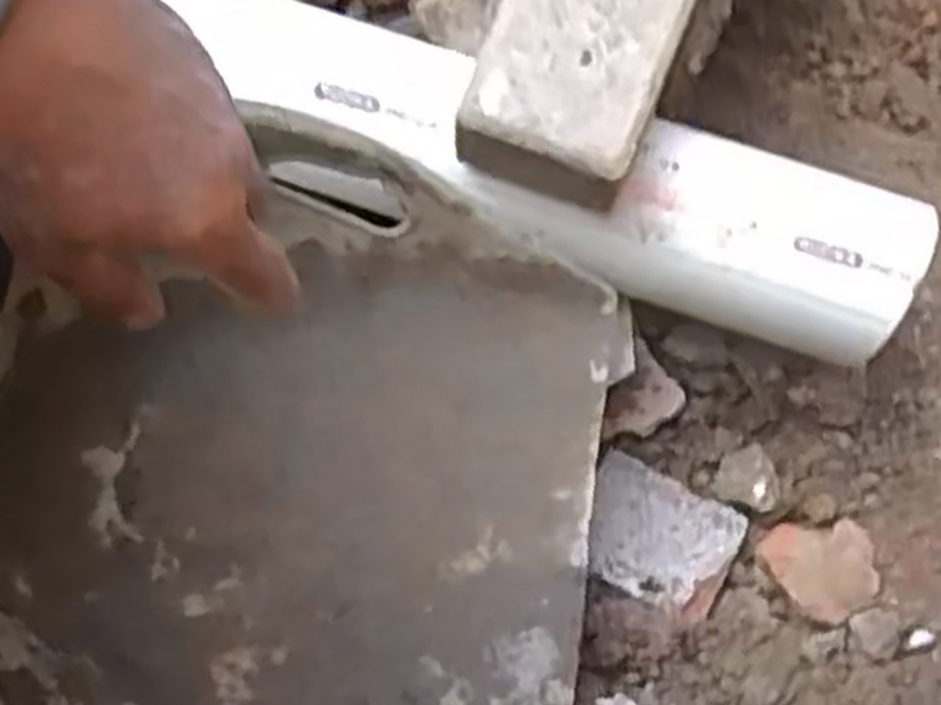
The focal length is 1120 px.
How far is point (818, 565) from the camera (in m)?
0.777
